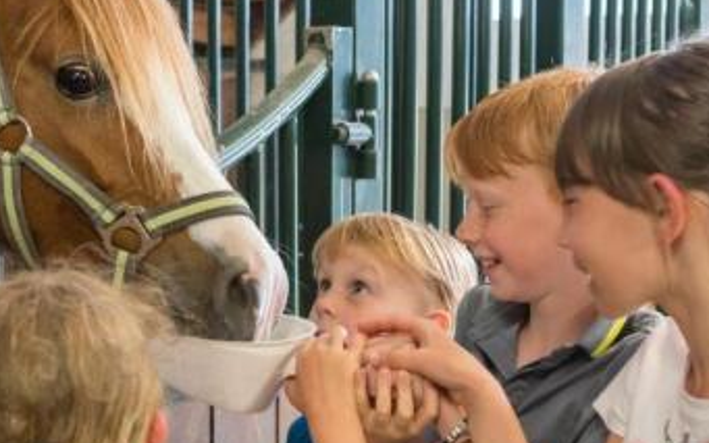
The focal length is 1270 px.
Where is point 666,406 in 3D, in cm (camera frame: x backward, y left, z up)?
(-90, -22, -13)

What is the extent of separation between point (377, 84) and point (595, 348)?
0.80 m

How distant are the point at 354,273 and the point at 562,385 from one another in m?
0.23

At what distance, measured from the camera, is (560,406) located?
1034 millimetres

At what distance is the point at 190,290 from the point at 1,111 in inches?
9.8

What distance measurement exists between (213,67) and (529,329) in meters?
0.91

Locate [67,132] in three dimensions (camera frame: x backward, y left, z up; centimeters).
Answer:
(-115, 26, 8)

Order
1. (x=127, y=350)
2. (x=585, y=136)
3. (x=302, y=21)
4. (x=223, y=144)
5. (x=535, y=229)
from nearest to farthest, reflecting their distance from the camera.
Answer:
(x=127, y=350)
(x=585, y=136)
(x=535, y=229)
(x=223, y=144)
(x=302, y=21)

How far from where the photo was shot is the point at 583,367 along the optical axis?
41.3 inches

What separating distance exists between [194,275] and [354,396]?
0.79 feet

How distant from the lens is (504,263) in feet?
3.48

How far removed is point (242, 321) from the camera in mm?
1081

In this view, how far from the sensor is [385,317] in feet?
3.21

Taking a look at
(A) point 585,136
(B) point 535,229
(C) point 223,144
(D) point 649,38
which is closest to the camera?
(A) point 585,136

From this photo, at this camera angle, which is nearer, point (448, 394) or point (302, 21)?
point (448, 394)

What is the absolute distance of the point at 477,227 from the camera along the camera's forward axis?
1080 mm

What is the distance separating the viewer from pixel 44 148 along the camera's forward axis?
1146mm

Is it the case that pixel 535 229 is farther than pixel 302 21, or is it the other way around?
pixel 302 21

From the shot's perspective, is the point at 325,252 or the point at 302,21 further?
the point at 302,21

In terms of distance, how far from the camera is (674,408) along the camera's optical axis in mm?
897

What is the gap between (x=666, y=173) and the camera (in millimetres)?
835

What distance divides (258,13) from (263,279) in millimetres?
3384

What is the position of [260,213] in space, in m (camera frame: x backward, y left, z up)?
(-1.68, 0.12, 0.01)
